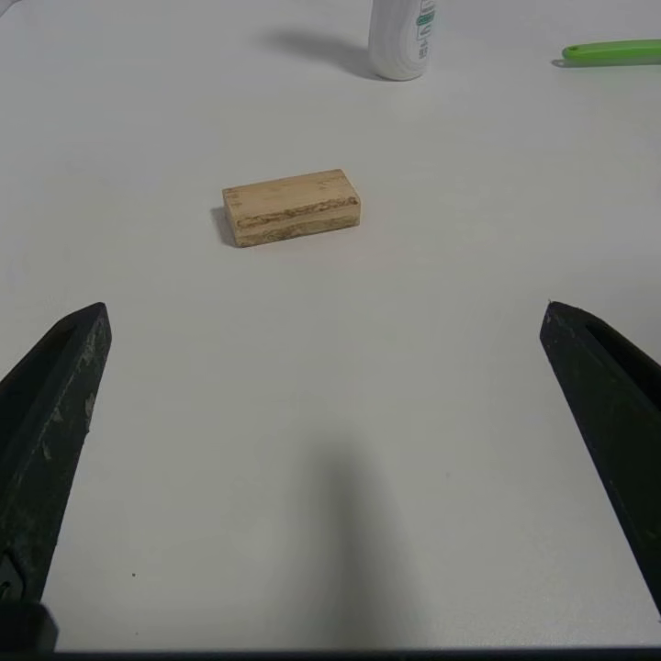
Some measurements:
- depth at the wooden block seen at (290, 206): 12.7 inches
- the wooden block seen at (290, 206) end-to-end length: 2.9 inches
